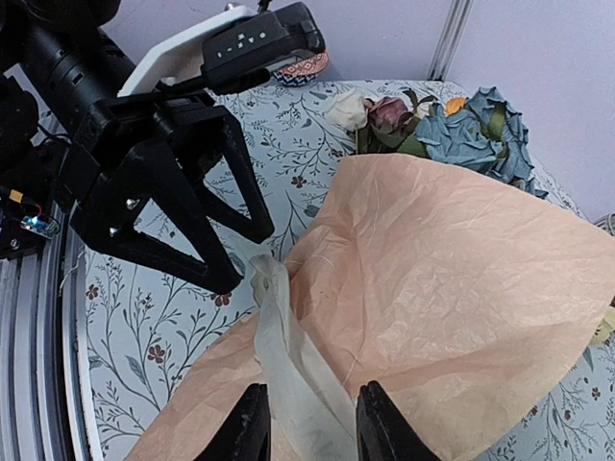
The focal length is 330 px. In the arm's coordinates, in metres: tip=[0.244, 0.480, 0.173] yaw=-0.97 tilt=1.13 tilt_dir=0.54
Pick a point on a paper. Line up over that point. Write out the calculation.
Paper: pixel (447, 287)
Spot straight below the gripper: (301, 412)
Gap right in the image ≈ 0.078 m
Gap up in the image ≈ 0.059 m
Image right, in the arm's axes = (cos(yaw), sin(yaw)) = (cos(-0.97), sin(-0.97)) = (0.565, -0.825)
Image up, in the arm's axes = (-sin(yaw), cos(yaw)) = (0.825, 0.565)
Move = gap right × image right + gap up × image up = 0.078 × (0.565, -0.825) + 0.059 × (0.825, 0.565) = (0.093, -0.031) m
Goal = tip + move = (0.244, 0.480) + (0.093, -0.031) = (0.337, 0.449) m
Length of the move = √(0.093² + (-0.031)²) = 0.098 m
Lined up already (within 0.02 m)? 0.098 ≥ 0.02, so no
